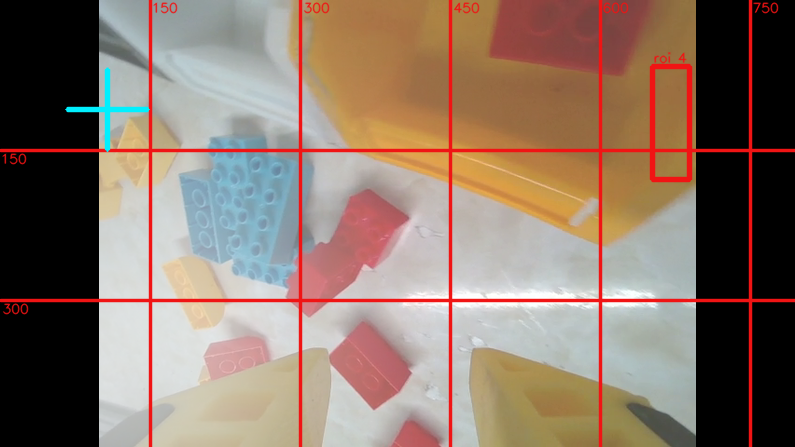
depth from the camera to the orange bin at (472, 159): 13.8 centimeters
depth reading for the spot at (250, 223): 21.9 centimeters
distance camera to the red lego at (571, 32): 12.8 centimeters
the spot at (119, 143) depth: 27.5 centimeters
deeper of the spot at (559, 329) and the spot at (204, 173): The spot at (204, 173)
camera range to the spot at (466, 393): 23.4 centimeters
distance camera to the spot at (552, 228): 17.6 centimeters
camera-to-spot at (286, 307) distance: 28.6 centimeters
